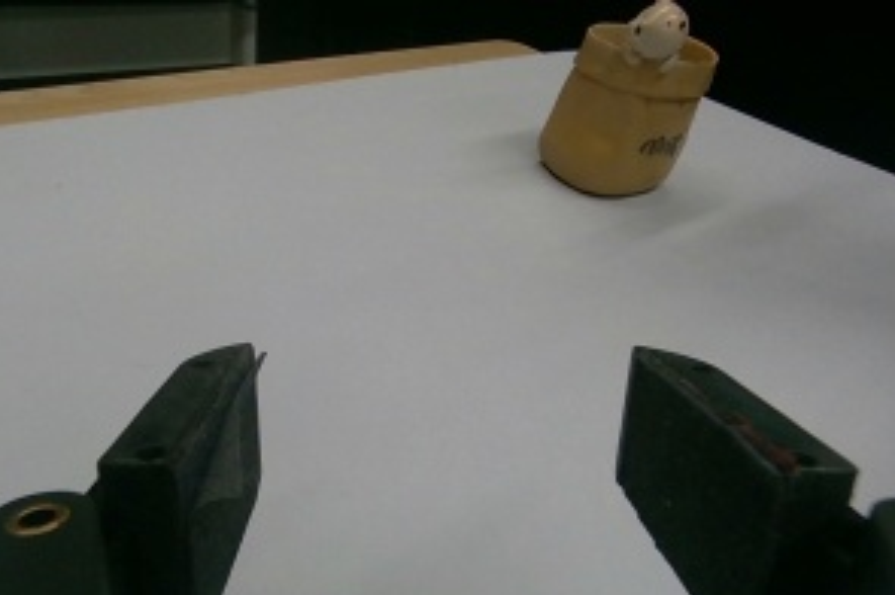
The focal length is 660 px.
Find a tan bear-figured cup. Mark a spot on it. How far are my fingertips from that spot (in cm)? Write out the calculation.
Where the fingertips would meet: pixel (432, 408), depth ≈ 11.4 cm
Tan bear-figured cup: pixel (614, 132), depth ≈ 36.3 cm
Ahead = object depth - fingertip depth = 36.3 - 11.4 = 24.9 cm
Right of the fingertips ≈ 12.2 cm
Down from the fingertips ≈ -13.6 cm
Straight-line distance = √(ahead² + right² + down²) = √(24.9² + 12.2² + (-13.6)²) = 30.9 cm
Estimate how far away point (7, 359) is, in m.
0.227
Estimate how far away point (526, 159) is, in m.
0.423
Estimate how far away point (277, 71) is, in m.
0.539
